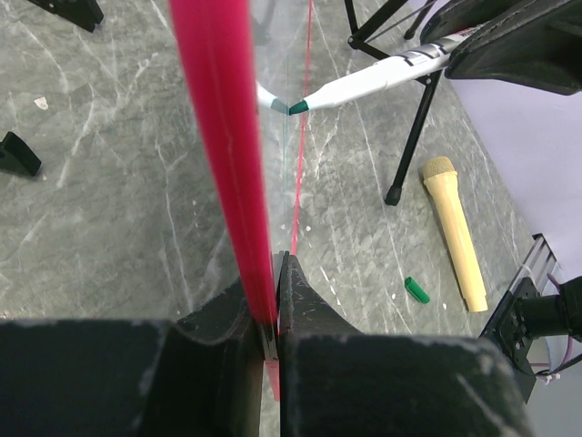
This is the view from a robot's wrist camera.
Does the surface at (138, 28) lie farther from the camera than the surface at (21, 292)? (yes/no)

yes

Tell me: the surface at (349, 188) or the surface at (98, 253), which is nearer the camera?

surface at (98, 253)

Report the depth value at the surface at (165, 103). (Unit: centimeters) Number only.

33.1

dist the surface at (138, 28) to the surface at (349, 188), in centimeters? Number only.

28.6

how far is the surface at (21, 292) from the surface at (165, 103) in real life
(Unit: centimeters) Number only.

19.7

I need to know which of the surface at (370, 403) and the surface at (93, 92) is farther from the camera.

surface at (93, 92)

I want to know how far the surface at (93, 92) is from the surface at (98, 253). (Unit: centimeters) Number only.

13.7

